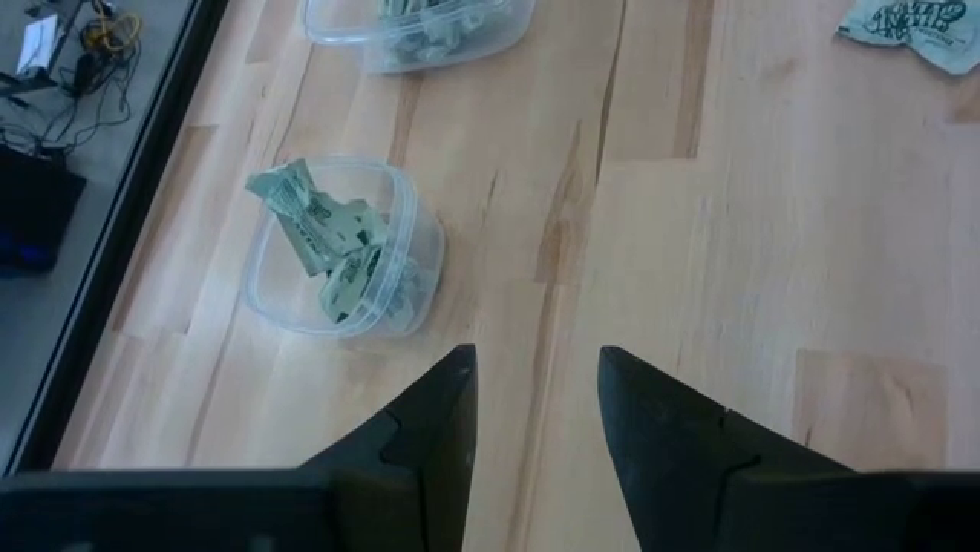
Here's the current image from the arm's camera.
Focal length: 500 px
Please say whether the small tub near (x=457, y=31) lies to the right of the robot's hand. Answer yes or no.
No.

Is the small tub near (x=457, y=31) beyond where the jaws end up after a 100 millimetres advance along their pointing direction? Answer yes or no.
Yes.

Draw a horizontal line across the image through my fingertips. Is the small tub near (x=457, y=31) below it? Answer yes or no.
No.

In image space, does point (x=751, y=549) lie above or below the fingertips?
Below.

